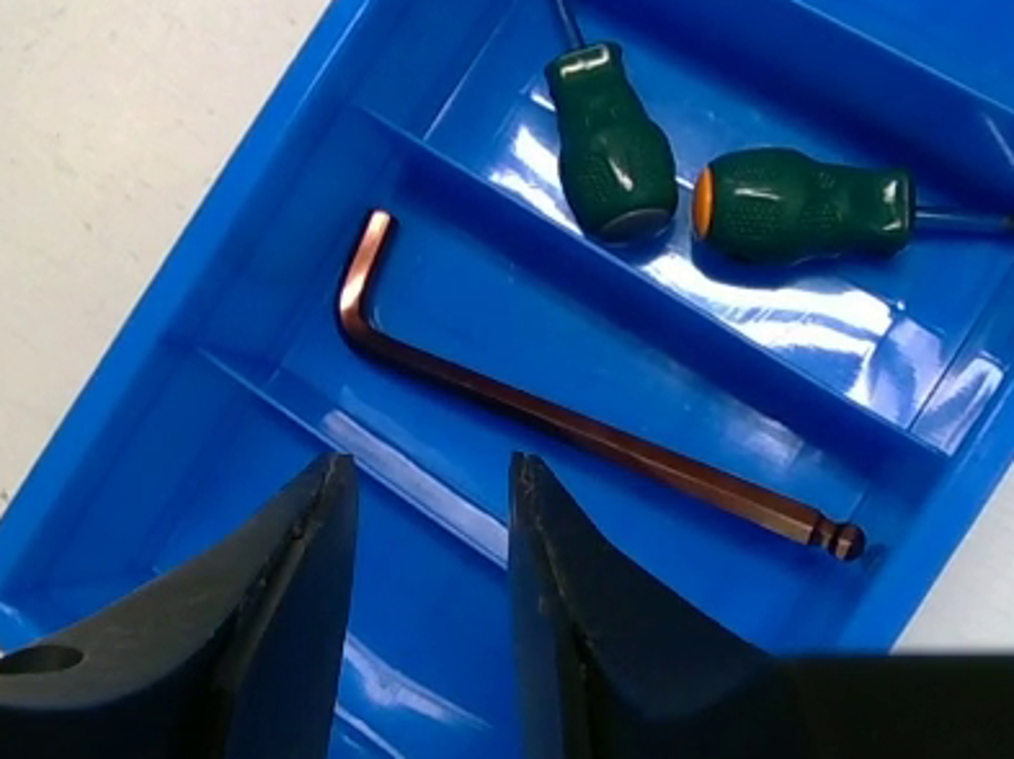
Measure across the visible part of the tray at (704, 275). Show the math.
Actual span ≈ 19.4 cm
Edges: (321, 25), (1002, 469)
Span in pixels = √((1002 - 321)² + (469 - 25)²) = 813 px
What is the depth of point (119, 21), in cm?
37.3
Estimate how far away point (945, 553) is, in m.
0.219
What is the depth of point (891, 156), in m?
0.303
